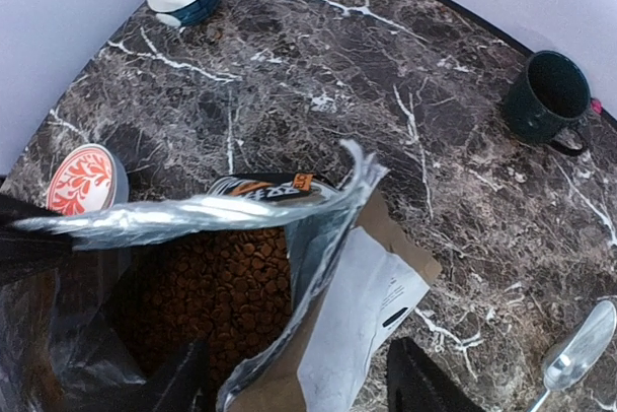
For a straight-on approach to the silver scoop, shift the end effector 29.6 centimeters to the right and 19.7 centimeters down.
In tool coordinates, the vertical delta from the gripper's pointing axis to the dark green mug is 1.6 centimeters up.
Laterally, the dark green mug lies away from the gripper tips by 26.1 centimeters to the right.
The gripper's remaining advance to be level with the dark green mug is 24.2 centimeters.
